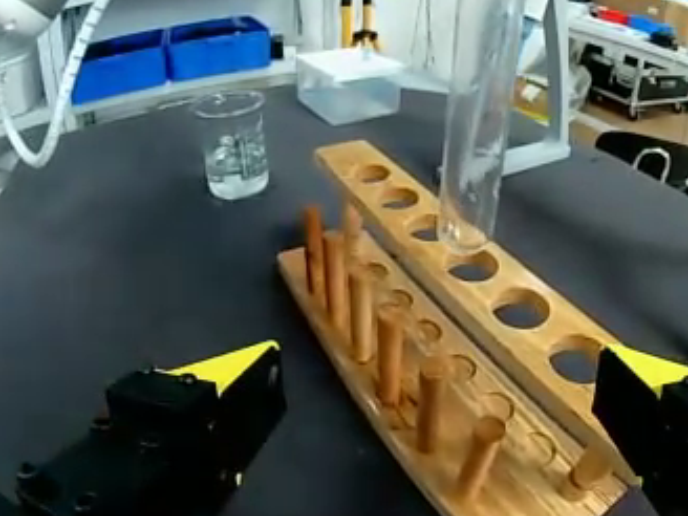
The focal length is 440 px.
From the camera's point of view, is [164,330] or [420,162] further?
[420,162]

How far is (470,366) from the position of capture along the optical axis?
218 mm

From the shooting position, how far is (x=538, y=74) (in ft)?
9.092

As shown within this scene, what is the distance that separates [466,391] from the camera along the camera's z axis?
0.676 feet

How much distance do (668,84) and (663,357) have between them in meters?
3.509

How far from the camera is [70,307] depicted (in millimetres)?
285

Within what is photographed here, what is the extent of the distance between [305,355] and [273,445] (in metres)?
0.061

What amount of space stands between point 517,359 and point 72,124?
1858 millimetres

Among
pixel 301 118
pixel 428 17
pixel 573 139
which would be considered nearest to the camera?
pixel 573 139

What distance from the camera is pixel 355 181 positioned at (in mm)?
234

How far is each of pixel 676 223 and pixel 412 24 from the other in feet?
8.117

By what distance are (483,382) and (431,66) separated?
9.009 ft

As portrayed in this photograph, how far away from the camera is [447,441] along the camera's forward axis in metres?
0.187

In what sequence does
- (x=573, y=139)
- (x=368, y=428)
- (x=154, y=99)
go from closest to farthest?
(x=368, y=428) → (x=573, y=139) → (x=154, y=99)

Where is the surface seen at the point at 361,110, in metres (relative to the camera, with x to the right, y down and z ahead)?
(0.019, -0.181, 0.526)

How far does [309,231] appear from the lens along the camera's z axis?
0.786 ft

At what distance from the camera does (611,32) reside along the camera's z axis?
141.4cm

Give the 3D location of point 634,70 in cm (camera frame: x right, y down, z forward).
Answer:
(198.6, -128.4, 238.4)

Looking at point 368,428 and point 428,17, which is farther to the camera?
point 428,17

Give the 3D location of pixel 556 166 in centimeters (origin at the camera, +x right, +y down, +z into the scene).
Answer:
(22.1, -9.3, 41.7)

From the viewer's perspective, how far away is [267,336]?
0.265 metres

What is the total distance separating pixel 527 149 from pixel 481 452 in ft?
1.213

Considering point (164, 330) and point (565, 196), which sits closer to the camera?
point (164, 330)
